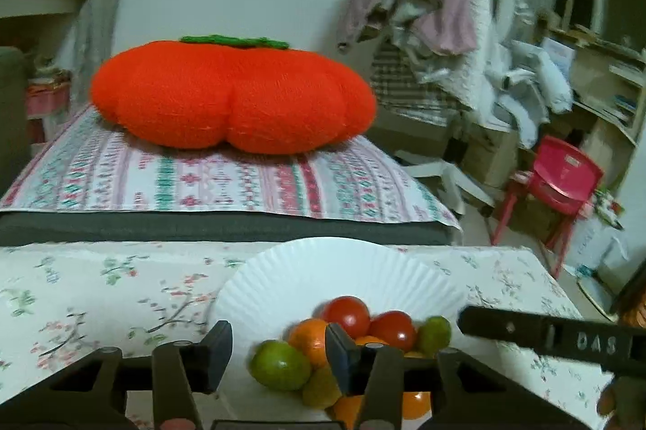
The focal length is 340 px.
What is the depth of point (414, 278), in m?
0.281
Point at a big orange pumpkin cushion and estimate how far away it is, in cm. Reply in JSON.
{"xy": [178, 95], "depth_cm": 28.3}
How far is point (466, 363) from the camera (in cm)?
8.3
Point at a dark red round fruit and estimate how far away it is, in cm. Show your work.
Position in the image: (347, 310)
Edges: (329, 301), (368, 326)
Apparent size = sqrt((368 - 329)^2 + (326 - 301)^2) = 46 px
True size ≈ 3.4 cm
Distance = focal length * true size / apparent size = 340 * 3.4 / 46 = 25.1 cm
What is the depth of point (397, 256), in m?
0.291
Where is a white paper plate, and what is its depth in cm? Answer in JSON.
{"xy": [282, 286], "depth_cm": 25.8}
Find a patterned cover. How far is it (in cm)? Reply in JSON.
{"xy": [96, 166], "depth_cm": 29.9}
